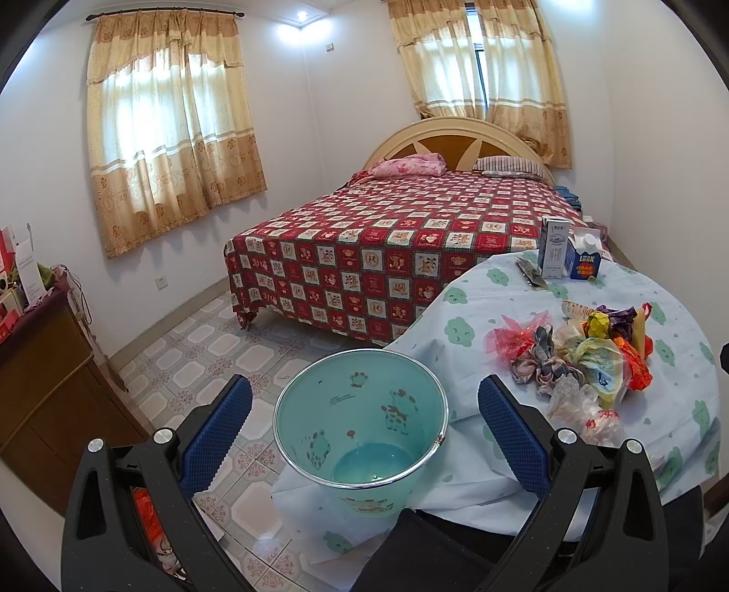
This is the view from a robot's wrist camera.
Say the depth of the round table at (469, 301). Answer in a sentence.
=> It's roughly 0.47m from the lens.
Say the depth of the teal bin at (360, 437). Answer in a sentence.
=> It's roughly 0.49m from the lens.
Say the depth of the spot at pixel (300, 314). Answer in a sentence.
=> It's roughly 1.30m from the lens.
Say the depth of the spot at pixel (411, 105). Answer in a sentence.
=> It's roughly 2.27m from the lens.
Say the depth of the spot at pixel (271, 296). Answer in a sentence.
=> It's roughly 1.36m from the lens.
Say the depth of the spot at pixel (288, 68). Answer in a sentence.
=> It's roughly 2.19m from the lens.
